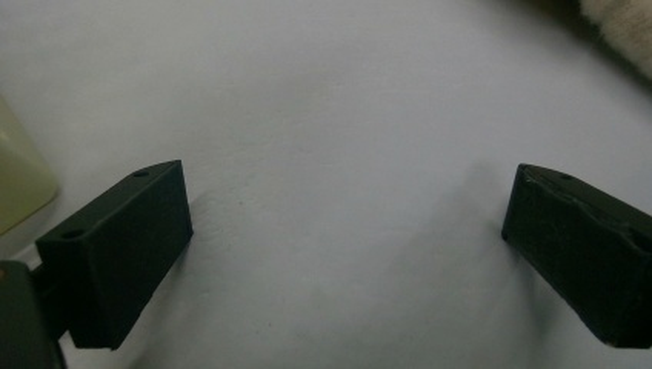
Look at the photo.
What's the z-distance of the spot at pixel 428,312 from the camera?
A) 34.9 centimetres
B) 9.0 centimetres
C) 17.7 centimetres
B)
Depth estimate for the spot at pixel 614,200, please.
A) 2.1 centimetres
B) 3.6 centimetres
C) 11.3 centimetres
D) 6.4 centimetres
D)
between the spot at pixel 449,97 and the spot at pixel 183,342 which is further from camera
A) the spot at pixel 449,97
B) the spot at pixel 183,342
A)
